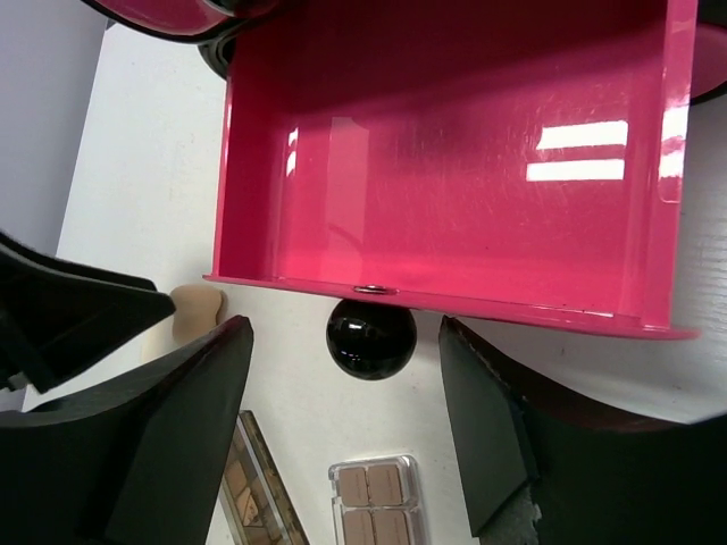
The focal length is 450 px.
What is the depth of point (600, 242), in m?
0.118
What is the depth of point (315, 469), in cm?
26.6
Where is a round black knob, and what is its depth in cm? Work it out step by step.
Position in the image: (370, 337)
Edges: (326, 335), (415, 348)
Apparent size = sqrt((415 - 326)^2 + (348 - 335)^2) = 90 px
Actual size: about 3.0 cm
Distance from the camera = focal length * actual size / apparent size = 450 * 3.0 / 90 = 15.0 cm
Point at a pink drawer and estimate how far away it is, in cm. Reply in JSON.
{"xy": [454, 148], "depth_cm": 15.2}
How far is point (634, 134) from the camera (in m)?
0.115
